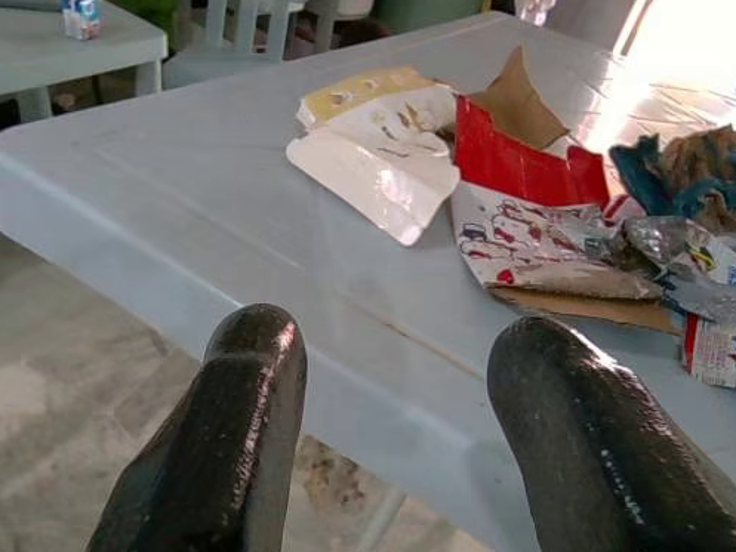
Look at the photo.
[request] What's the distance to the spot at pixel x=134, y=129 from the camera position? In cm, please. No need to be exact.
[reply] 31 centimeters
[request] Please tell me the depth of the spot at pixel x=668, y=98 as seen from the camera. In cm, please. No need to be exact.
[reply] 67 centimeters
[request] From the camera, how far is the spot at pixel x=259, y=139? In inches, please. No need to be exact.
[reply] 13 inches
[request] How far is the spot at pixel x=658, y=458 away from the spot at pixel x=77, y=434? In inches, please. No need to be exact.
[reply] 42 inches
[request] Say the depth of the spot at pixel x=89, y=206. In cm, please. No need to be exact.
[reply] 25 centimeters
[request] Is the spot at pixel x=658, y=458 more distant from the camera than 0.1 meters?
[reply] no
